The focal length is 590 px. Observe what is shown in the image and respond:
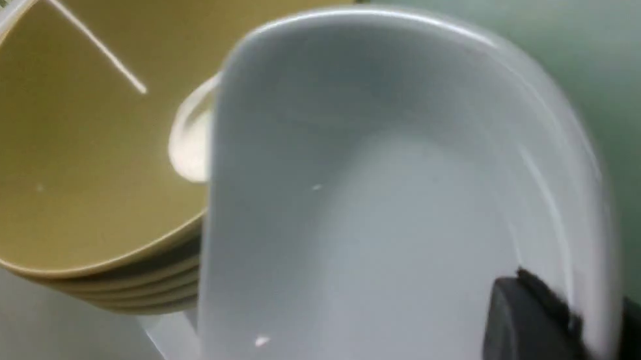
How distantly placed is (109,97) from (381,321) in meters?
0.26

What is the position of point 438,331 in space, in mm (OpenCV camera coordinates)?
(30, 39, 151)

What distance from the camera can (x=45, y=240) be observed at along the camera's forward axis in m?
0.29

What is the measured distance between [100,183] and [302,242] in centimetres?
19.9

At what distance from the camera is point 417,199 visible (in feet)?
0.52

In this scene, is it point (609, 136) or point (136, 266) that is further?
point (609, 136)

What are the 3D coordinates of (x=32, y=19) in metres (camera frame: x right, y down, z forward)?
(-0.171, -0.095, 0.354)

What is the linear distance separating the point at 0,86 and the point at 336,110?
0.26m

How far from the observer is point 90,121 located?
1.178ft

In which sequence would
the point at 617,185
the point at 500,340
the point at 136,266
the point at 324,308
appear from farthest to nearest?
1. the point at 617,185
2. the point at 136,266
3. the point at 324,308
4. the point at 500,340

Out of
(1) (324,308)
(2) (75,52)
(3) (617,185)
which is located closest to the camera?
(1) (324,308)

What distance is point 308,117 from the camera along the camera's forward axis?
16.9 centimetres

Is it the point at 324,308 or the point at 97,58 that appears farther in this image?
the point at 97,58

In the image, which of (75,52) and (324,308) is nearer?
(324,308)

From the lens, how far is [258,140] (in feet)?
0.58

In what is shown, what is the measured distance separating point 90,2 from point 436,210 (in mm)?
289

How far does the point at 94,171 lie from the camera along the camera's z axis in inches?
13.61

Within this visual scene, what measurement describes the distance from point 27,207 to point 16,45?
103mm

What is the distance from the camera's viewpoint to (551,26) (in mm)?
360

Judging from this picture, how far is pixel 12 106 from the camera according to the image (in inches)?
13.58

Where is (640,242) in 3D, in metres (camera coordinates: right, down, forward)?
(0.150, 0.029, 0.275)

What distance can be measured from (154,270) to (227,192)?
0.06 metres

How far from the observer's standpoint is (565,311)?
0.10 metres
